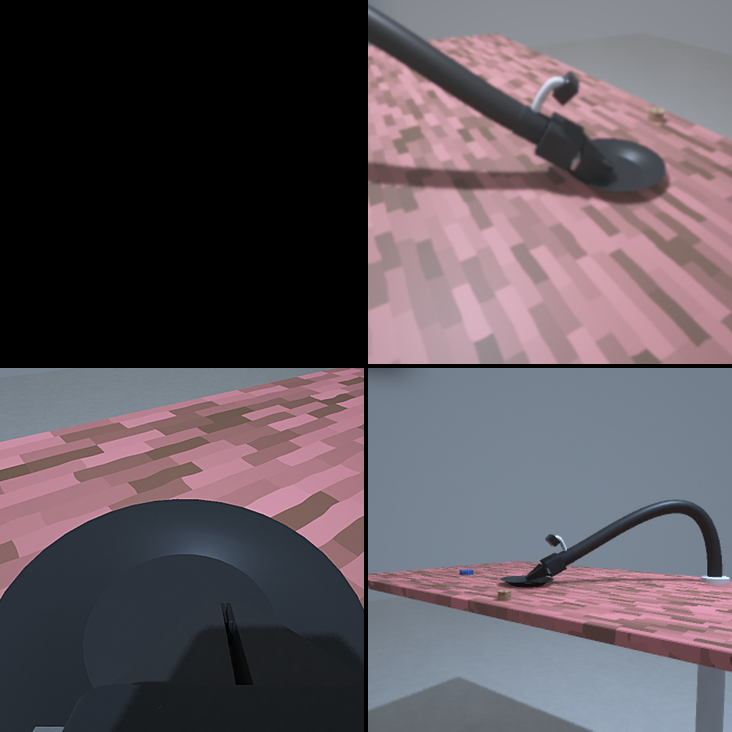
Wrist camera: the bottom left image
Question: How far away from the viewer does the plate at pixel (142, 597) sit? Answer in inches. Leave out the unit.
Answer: 6.0

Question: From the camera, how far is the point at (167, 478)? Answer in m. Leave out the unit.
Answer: 0.243

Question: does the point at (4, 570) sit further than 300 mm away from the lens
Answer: no

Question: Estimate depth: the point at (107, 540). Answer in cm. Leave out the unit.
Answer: 17.1

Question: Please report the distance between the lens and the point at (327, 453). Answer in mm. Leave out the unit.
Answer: 272

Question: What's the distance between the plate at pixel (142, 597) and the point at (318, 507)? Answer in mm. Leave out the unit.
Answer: 150

